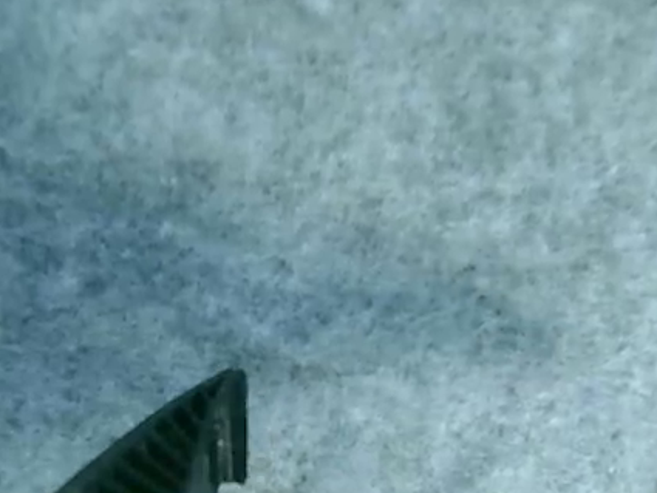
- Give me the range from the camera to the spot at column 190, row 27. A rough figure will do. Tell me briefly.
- Roughly 14 cm from the viewpoint.
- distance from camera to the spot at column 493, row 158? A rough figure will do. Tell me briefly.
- Roughly 15 cm.
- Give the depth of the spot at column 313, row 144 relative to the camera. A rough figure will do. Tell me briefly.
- 14 cm.
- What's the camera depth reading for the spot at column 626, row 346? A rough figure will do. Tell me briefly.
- Approximately 15 cm.
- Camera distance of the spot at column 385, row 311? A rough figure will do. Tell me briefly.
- Roughly 14 cm.
